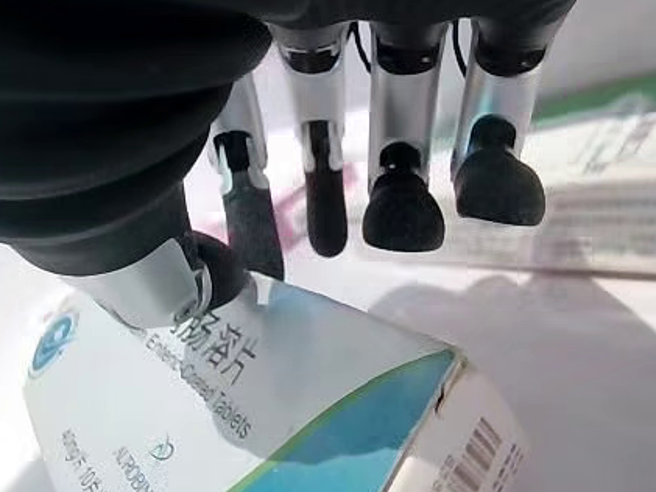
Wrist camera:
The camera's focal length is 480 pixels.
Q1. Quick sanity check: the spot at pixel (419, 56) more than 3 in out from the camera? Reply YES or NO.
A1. YES

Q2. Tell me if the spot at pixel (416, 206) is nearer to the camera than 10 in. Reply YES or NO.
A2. YES

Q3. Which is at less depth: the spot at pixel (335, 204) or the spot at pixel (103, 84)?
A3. spot at pixel (103, 84)

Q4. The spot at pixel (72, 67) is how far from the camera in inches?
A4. 2.0

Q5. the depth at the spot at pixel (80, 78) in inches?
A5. 2.0

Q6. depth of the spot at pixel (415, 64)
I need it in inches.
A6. 4.0

